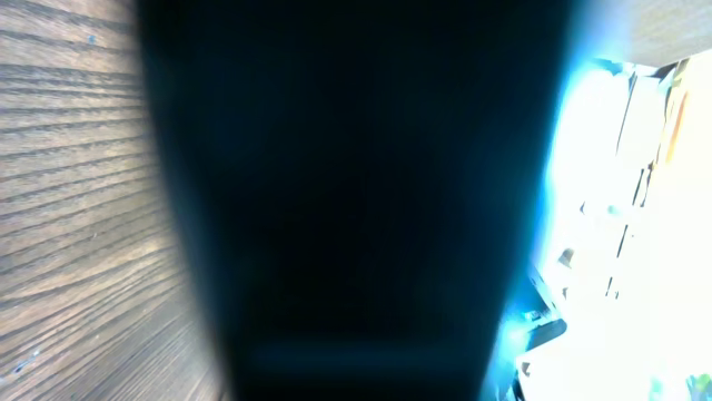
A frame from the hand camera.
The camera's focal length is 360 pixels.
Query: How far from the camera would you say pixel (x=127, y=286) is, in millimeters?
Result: 207 millimeters
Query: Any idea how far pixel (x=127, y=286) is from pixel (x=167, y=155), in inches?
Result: 3.2 inches
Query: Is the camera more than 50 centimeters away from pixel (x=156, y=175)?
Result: Nope
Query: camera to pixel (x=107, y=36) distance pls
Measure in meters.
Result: 0.163 meters
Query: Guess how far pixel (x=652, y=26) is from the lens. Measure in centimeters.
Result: 67.6 centimeters
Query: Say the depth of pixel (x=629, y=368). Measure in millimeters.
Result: 1016 millimeters
